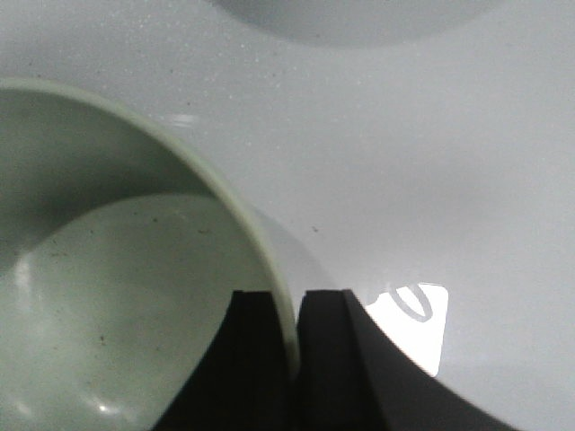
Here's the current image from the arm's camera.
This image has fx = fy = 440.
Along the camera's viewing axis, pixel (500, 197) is 0.16 m out.
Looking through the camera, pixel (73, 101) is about 0.13 m away.
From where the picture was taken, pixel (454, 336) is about 0.17 m away.
